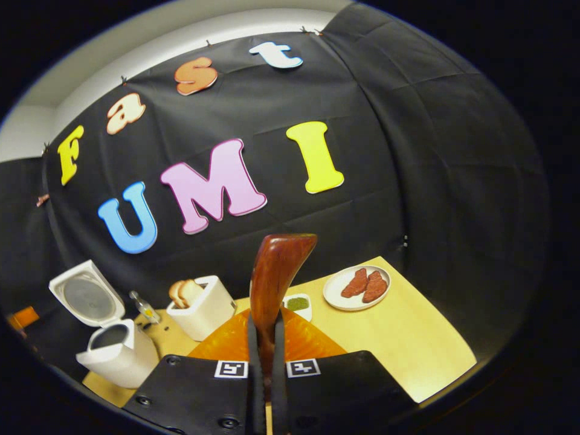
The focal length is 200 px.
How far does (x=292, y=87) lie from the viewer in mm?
634

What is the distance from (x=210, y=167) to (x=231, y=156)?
90 mm

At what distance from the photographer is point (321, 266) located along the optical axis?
2.567 ft

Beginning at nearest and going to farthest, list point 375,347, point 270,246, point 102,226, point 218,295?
point 270,246 < point 375,347 < point 218,295 < point 102,226

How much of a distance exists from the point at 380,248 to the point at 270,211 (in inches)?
21.04

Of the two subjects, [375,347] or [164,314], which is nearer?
[375,347]

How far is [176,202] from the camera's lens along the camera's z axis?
2.145 ft

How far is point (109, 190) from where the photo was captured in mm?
581

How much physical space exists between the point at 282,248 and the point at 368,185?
75.2 centimetres

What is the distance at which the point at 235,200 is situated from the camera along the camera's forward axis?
0.688 metres

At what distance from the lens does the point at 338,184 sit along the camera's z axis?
732 mm

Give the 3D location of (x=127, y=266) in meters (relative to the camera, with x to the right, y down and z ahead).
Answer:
(-0.771, 0.267, 0.661)

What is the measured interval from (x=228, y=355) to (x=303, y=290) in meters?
0.579

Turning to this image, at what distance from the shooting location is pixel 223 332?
0.091m

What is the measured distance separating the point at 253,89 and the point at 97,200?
0.921 meters

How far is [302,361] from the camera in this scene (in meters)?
0.064

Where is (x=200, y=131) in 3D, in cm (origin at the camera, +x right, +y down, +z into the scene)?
(-32.8, -38.1, 61.7)

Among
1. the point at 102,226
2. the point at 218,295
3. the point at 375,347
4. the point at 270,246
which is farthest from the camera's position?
the point at 102,226

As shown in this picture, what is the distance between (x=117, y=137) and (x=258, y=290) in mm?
991

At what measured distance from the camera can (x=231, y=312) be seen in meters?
0.551

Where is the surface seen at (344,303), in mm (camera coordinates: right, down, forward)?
(157, 262, 466)

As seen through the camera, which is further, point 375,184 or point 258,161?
point 375,184

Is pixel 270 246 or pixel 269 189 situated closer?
pixel 270 246
